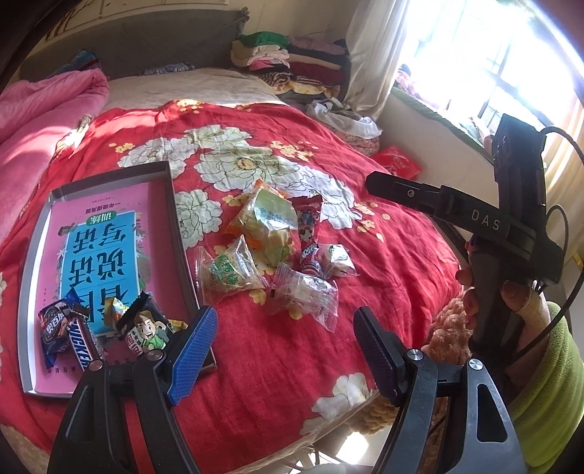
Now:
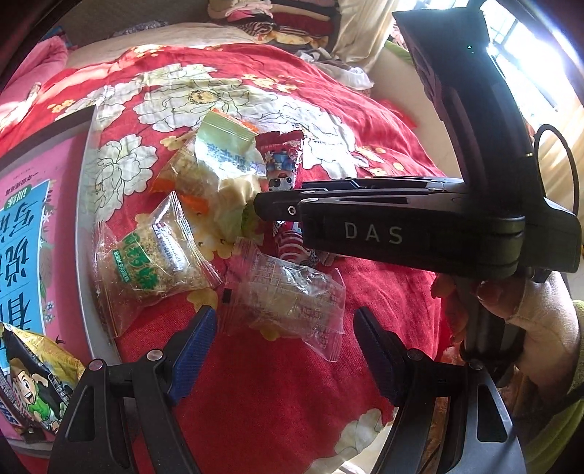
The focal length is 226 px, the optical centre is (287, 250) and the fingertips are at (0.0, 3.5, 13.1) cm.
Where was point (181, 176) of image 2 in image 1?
[245, 226]
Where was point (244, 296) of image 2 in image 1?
[283, 292]
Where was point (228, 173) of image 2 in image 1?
[273, 227]
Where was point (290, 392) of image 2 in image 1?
[306, 348]
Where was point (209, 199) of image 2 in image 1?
[261, 240]
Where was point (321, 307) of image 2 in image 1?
[324, 297]
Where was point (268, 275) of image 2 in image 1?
[296, 281]
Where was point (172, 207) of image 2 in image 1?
[242, 244]
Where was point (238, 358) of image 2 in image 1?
[277, 326]
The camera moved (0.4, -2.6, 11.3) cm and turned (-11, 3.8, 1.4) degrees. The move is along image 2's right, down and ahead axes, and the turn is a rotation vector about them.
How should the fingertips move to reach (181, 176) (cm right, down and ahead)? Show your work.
Same point in image 1: (245, 226)
Lens distortion: too large to triangulate
Depth ≈ 13.4 cm
Right of the camera ≈ -7.1 cm
Down from the camera ≈ -4.9 cm
From the fingertips = (right, down, depth) - fingertips = (-7.1, -4.9, 13.4) - (0.0, 3.5, 13.1) = (-7.1, -8.4, 0.3) cm
Would the fingertips close on that exact spot? no
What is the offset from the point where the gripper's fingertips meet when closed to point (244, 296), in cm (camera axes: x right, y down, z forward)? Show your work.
Same point in image 1: (283, 292)
Lens distortion: small
Without the rotation = (283, 292) rotated by (11, -3.8, -1.4) degrees = (269, 248)
Shift in y = 248 - 296 = -48 px
Pixels from centre = 248 - 250 = -2 px
Depth = (focal length · move down - pixels from centre · move ahead) / shift = (226 · (-2.6) - (-2) · 11.3) / (-48) = (-587.6 - (-22.6)) / (-48) = -565 / (-48) = 11.8 cm
Right of the camera = (x - centre x) · depth / focal length = (244 - 287) · 11.8 / 226 = -2.2 cm
Down from the camera = (y - centre y) · depth / focal length = (296 - 250) · 11.8 / 226 = 2.4 cm
From the fingertips = (right, down, depth) - fingertips = (-2.2, 2.4, 11.8) - (0.0, 3.5, 13.1) = (-2.2, -1.1, -1.3) cm
Would the fingertips close on that exact spot? maybe
